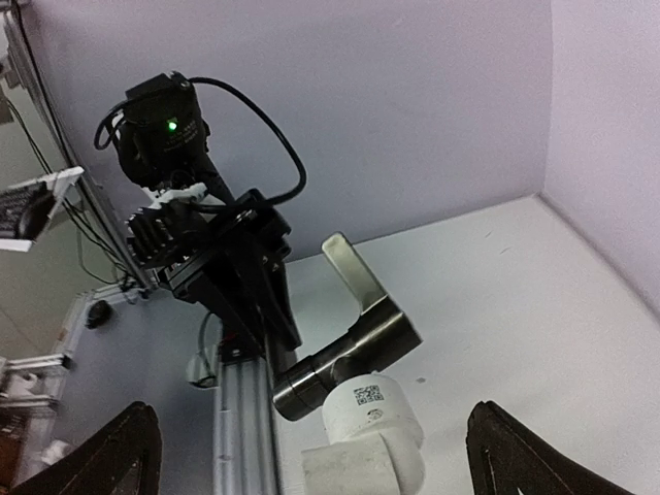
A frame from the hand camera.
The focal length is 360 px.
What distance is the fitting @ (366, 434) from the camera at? 0.12 m
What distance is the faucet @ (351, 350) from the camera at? 0.18 m
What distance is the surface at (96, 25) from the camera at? 0.46 m
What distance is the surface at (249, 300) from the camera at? 0.24 m
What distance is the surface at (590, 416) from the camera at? 0.38 m
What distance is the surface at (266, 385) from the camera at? 0.56 m
